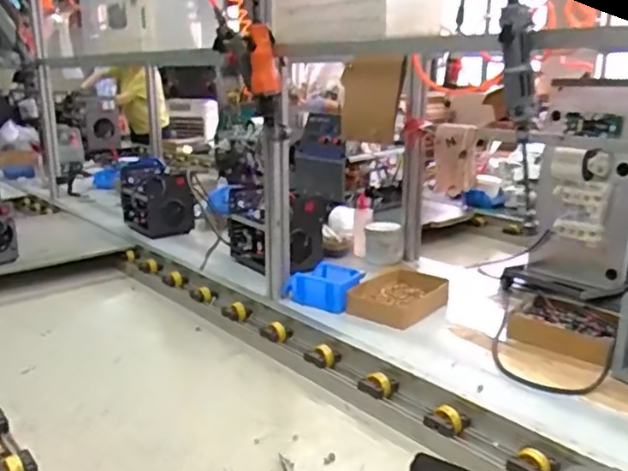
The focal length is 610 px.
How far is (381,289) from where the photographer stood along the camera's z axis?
1.34 meters

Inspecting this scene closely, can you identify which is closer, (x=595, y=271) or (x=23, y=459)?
(x=23, y=459)

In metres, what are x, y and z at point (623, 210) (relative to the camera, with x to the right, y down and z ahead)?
(0.663, -0.054, 1.299)

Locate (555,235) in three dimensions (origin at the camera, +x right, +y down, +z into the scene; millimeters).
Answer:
(553, 1, 1387)

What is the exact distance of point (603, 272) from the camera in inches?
53.16

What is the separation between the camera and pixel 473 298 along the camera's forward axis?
141.0cm

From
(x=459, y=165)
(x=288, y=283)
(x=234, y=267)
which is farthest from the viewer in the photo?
(x=234, y=267)

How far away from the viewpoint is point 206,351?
4.146 ft

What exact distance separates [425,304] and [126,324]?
0.68 m

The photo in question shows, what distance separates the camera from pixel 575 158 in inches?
51.30

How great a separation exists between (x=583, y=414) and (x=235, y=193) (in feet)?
3.38

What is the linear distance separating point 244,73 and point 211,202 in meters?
0.85

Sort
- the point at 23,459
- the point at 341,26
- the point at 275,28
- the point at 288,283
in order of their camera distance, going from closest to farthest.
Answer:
the point at 23,459
the point at 341,26
the point at 275,28
the point at 288,283

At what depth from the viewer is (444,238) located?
6.781 feet

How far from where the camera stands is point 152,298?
59.80 inches

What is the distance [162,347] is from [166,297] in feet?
0.73

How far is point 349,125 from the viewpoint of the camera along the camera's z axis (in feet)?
5.66

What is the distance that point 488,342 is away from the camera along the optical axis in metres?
1.14

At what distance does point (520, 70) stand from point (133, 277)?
1261mm

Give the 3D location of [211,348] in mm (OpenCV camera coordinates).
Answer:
(-215, 237, 1275)

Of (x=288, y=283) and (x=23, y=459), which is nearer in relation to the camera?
(x=23, y=459)

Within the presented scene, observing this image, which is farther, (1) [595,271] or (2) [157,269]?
(2) [157,269]

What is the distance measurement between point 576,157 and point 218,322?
0.86 meters
